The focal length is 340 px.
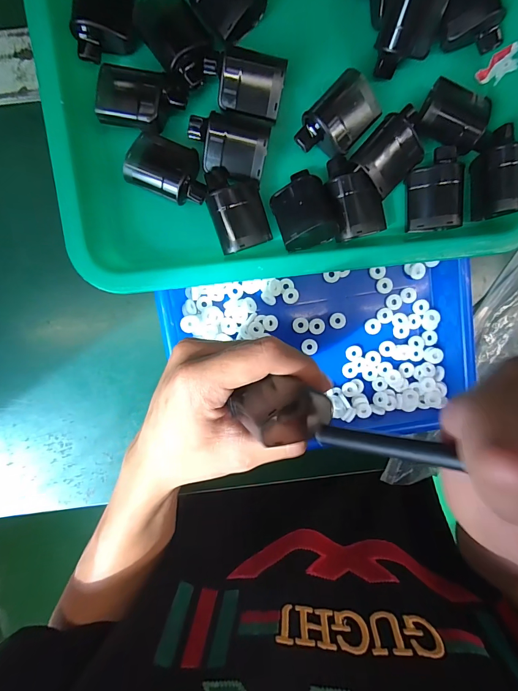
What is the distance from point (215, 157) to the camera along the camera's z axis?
24.0 centimetres

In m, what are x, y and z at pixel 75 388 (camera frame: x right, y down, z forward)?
(-0.165, 0.039, 0.309)

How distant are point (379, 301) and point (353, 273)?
33mm

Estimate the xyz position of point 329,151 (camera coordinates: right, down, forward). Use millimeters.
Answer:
(51, -142, 251)

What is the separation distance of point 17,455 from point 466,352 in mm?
401

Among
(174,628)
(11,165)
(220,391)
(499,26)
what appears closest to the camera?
(220,391)

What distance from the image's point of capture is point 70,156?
225 millimetres

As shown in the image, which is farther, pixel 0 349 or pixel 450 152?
pixel 0 349

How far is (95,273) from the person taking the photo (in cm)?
23.5

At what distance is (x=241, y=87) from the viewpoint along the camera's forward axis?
22.8 cm

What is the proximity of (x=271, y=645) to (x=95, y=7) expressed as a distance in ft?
1.338

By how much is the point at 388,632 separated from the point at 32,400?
32.0 cm

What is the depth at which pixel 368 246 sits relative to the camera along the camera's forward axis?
0.860ft

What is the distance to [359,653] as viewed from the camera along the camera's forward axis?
7.59 inches

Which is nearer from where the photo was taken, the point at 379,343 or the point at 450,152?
the point at 450,152

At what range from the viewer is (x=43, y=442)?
30.8cm

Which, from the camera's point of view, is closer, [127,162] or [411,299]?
[127,162]

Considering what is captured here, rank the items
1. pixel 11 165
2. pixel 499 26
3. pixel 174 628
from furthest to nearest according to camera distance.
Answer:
pixel 11 165 → pixel 499 26 → pixel 174 628

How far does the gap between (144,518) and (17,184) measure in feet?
0.926

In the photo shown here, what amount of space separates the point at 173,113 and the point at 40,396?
0.256m

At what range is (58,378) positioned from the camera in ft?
1.008

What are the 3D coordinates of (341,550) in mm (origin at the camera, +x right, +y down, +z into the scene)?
(61, 153, 256)

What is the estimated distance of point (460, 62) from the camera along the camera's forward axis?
9.82 inches
